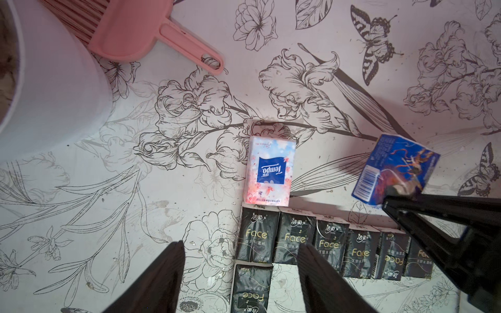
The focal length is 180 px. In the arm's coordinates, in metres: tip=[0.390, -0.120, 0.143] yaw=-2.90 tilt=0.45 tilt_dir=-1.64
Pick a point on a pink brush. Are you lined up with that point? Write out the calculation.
Pink brush: pixel (140, 32)
Going straight down, the gripper lands at: (228, 190)
Gap right in the image ~ -0.097 m
Gap up in the image ~ 0.171 m
Image right, in the arm's axes = (cos(yaw), sin(yaw)) = (cos(-2.90), sin(-2.90)) = (-0.971, -0.239)
Image up, in the arm's axes = (-sin(yaw), cos(yaw)) = (0.239, -0.971)
Move = gap right * image right + gap up * image up = -0.097 * (-0.971, -0.239) + 0.171 * (0.239, -0.971) = (0.135, -0.143) m
Target = tip + move = (0.390, -0.120) + (0.135, -0.143) = (0.525, -0.263) m
Length of the move = sqrt(0.135**2 + (-0.143)**2) = 0.197 m
Lined up (within 0.02 m)? 0.197 >= 0.02, so no
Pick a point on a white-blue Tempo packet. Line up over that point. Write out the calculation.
White-blue Tempo packet: pixel (269, 173)
Going straight down, the gripper lands at: (228, 190)
Gap right in the image ~ 0.045 m
Gap up in the image ~ 0.024 m
Image right, in the arm's axes = (cos(yaw), sin(yaw)) = (cos(-2.90), sin(-2.90)) = (-0.971, -0.239)
Image up, in the arm's axes = (-sin(yaw), cos(yaw)) = (0.239, -0.971)
Move = gap right * image right + gap up * image up = 0.045 * (-0.971, -0.239) + 0.024 * (0.239, -0.971) = (-0.038, -0.034) m
Target = tip + move = (0.390, -0.120) + (-0.038, -0.034) = (0.352, -0.154) m
Length of the move = sqrt((-0.038)**2 + (-0.034)**2) = 0.051 m
Lined up to begin with (within 0.02 m)? 0.051 >= 0.02, so no
